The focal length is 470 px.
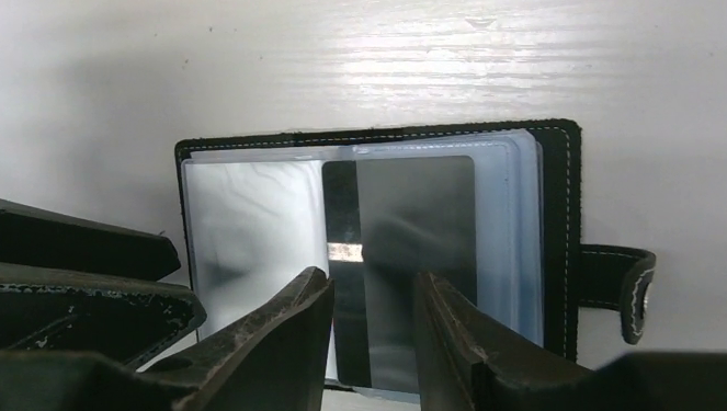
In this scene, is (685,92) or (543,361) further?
(685,92)

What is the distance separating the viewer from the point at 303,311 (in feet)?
0.343

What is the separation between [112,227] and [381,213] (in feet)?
0.362

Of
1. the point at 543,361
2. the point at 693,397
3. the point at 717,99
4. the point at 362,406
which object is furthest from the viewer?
the point at 362,406

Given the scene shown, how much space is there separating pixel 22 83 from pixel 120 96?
63 millimetres

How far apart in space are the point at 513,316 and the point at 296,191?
0.090 m

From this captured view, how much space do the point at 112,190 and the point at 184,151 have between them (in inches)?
1.97

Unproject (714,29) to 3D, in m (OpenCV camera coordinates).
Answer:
(0.101, -0.051, 0.134)

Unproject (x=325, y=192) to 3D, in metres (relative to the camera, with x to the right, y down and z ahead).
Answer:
(-0.014, -0.005, 0.175)

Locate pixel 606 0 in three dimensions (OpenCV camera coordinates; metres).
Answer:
(0.074, -0.062, 0.143)

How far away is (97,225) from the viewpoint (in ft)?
0.624

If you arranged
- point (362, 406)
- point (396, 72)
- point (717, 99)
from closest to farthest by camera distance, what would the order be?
point (717, 99), point (396, 72), point (362, 406)

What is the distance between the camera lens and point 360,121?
177mm

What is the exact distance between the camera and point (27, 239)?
0.578 ft

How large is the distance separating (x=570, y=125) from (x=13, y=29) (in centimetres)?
25.7

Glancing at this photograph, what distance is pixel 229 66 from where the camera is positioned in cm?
19.4

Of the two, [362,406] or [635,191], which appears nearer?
[635,191]

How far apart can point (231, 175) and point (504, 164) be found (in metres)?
0.103

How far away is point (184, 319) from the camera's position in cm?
15.5

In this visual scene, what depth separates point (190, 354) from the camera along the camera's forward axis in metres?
0.081

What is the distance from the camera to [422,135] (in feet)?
0.551

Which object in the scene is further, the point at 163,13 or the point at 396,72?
the point at 163,13

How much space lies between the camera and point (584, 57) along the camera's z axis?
0.147 m
